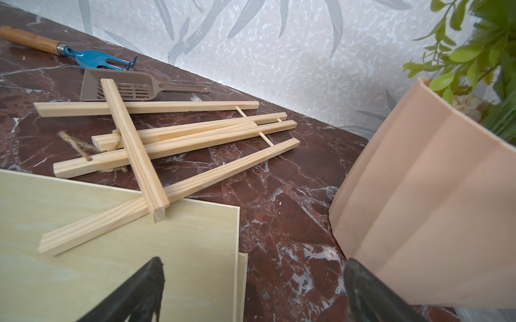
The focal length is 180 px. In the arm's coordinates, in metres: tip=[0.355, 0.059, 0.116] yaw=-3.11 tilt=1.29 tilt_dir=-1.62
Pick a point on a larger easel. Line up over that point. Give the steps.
Larger easel: pixel (195, 139)
Spot straight below the gripper: (225, 306)
Gap right in the image ≈ -0.067 m
Gap up in the image ≈ 0.181 m
Image right, in the arm's axes = (cos(yaw), sin(yaw)) = (cos(-3.11), sin(-3.11)) = (-1.000, -0.032)
Image up, in the arm's axes = (-sin(yaw), cos(yaw)) = (0.032, -1.000)
Move = gap right · image right + gap up · image up = -0.067 · (-1.000, -0.032) + 0.181 · (0.032, -1.000) = (0.073, -0.179) m
New position = tip + move = (0.355, 0.059) + (0.073, -0.179) = (0.428, -0.120) m
Length of the move = √(0.073² + (-0.179)²) = 0.193 m
Lined up before moving (within 0.02 m)? 0.193 ≥ 0.02, so no
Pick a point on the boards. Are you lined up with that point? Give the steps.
Boards: pixel (84, 264)
Spot straight below the gripper: (225, 306)
Gap right in the image ≈ -0.119 m
Gap up in the image ≈ 0.019 m
Image right, in the arm's axes = (cos(yaw), sin(yaw)) = (cos(-3.11), sin(-3.11)) = (-1.000, -0.032)
Image up, in the arm's axes = (-sin(yaw), cos(yaw)) = (0.032, -1.000)
Move = gap right · image right + gap up · image up = -0.119 · (-1.000, -0.032) + 0.019 · (0.032, -1.000) = (0.120, -0.015) m
New position = tip + move = (0.355, 0.059) + (0.120, -0.015) = (0.475, 0.044) m
Length of the move = √(0.120² + (-0.015)²) = 0.121 m
Lined up (within 0.02 m)? 0.121 ≥ 0.02, so no
